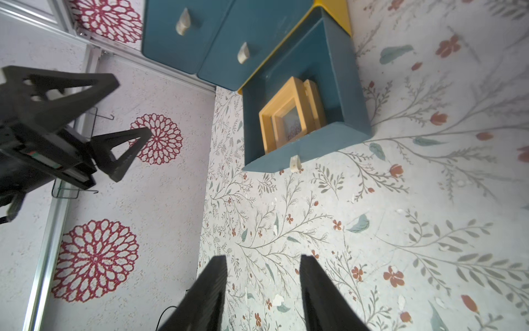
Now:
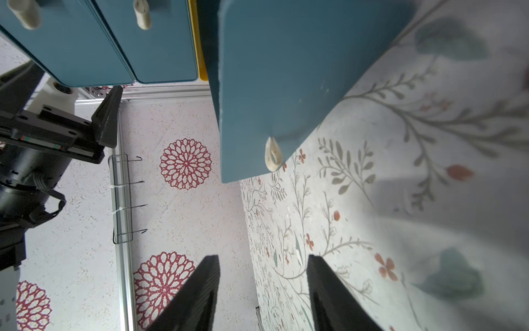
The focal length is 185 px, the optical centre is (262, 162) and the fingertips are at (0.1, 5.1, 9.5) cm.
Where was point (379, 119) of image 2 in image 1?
[350, 165]
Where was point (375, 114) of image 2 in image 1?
[349, 163]
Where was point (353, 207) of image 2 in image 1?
[328, 199]
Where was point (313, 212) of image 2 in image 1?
[299, 201]
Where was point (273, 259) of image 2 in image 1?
[240, 237]
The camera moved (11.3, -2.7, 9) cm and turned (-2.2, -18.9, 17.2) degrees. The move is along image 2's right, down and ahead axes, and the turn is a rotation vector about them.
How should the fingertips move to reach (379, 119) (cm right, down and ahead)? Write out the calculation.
In image 1: (350, 165)
Lens distortion: small
Corrected for the turn = (350, 165) rotated by (2.2, 18.9, -17.2) degrees = (437, 114)
Parallax in x = 437 - 379 = 58 px
Pixels from centre = 437 - 262 = 175 px
Depth = (focal length * move right - pixels from centre * move ahead) / parallax = (185 * 11.3 - 175 * 9) / 58 = (2090.5 - 1575) / 58 = 515.5 / 58 = 8.9 cm
Right of the camera: about 5.7 cm
Down from the camera: about -1.9 cm
From the fingertips = (right, down, depth) - fingertips = (5.7, -1.9, 8.9) - (0.1, 5.1, 9.5) = (5.6, -7.0, -0.6) cm
If I closed now, would that point be between the fingertips? no
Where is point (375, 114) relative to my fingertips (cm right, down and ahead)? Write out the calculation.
In image 1: (349, 163)
Lens distortion: small
Corrected for the turn = (349, 163) rotated by (2.2, 18.9, -17.2) degrees = (434, 112)
Parallax in x = 434 - 375 = 59 px
Pixels from centre = 434 - 262 = 172 px
Depth = (focal length * move right - pixels from centre * move ahead) / parallax = (185 * 11.3 - 172 * 9) / 59 = (2090.5 - 1548) / 59 = 542.5 / 59 = 9.2 cm
Right of the camera: about 5.6 cm
Down from the camera: about -2.2 cm
From the fingertips = (right, down, depth) - fingertips = (5.6, -2.2, 9.2) - (0.1, 5.1, 9.5) = (5.5, -7.3, -0.3) cm
If I closed now, would that point be between the fingertips? no
